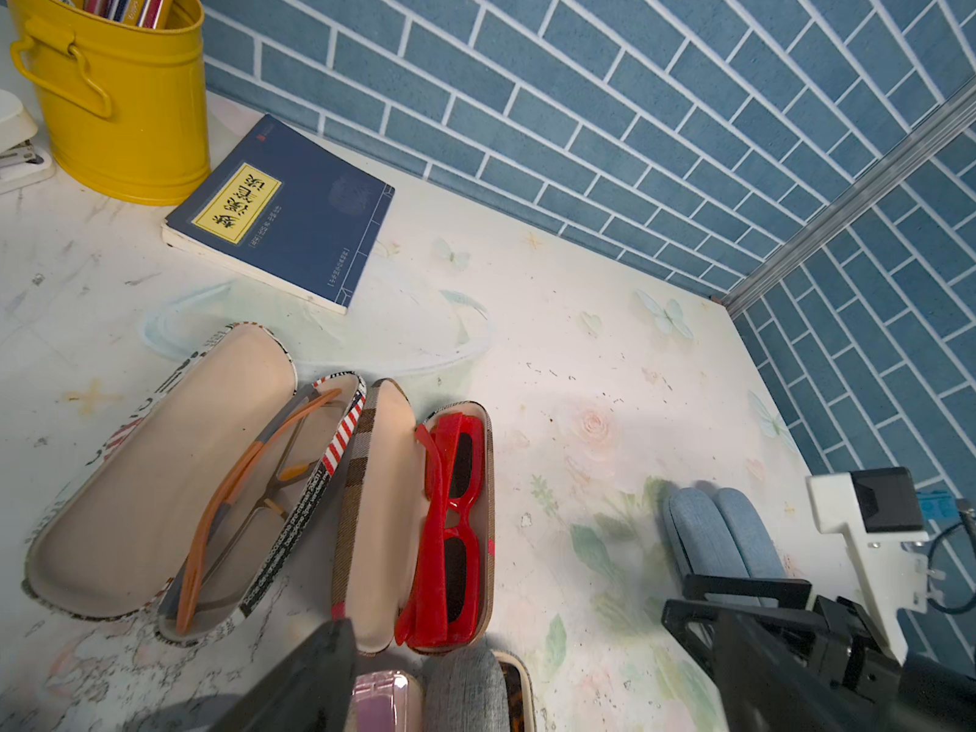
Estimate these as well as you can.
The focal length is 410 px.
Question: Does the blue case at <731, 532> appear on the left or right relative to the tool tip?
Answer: Right

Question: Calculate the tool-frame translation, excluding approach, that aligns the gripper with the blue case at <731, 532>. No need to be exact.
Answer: Right: 206mm, down: 226mm

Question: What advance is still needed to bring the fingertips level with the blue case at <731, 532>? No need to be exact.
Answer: 254mm

